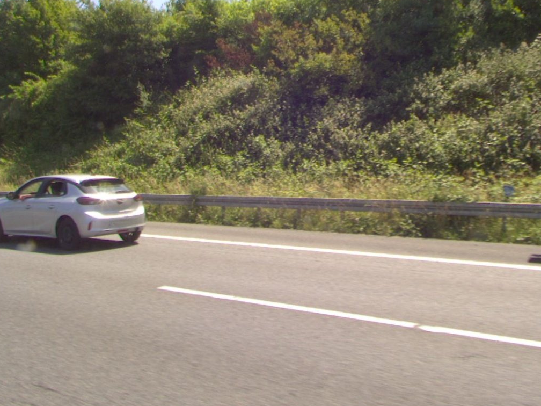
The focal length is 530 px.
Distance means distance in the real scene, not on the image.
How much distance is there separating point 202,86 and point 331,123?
9572 millimetres

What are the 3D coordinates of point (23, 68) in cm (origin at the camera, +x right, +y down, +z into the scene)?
(-1724, -909, 3714)

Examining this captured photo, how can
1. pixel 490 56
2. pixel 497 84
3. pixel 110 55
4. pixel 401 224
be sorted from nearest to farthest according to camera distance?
pixel 401 224, pixel 497 84, pixel 490 56, pixel 110 55

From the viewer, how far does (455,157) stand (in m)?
15.6

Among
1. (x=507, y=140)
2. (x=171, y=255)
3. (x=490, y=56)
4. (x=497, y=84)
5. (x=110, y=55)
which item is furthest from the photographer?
(x=110, y=55)

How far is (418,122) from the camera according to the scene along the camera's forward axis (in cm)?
1761

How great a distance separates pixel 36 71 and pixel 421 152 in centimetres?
2751

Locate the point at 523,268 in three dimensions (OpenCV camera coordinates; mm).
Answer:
(3962, 979, 8167)

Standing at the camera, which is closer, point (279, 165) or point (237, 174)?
point (279, 165)

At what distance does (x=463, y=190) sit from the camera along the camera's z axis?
1204cm

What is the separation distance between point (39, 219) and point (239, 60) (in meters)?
18.0

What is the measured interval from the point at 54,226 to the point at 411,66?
1541cm

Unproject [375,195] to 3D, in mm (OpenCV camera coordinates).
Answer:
(2809, -190, 13950)

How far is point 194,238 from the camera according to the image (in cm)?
1218

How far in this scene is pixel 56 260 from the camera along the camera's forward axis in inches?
365

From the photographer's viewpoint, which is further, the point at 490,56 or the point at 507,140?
the point at 490,56

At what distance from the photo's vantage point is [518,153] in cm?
1456

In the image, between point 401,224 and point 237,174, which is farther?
point 237,174

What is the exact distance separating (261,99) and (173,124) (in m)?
5.56

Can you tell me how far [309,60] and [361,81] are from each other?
2.25 m

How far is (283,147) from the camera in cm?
1992

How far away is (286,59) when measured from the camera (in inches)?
887

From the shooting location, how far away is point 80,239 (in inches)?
406
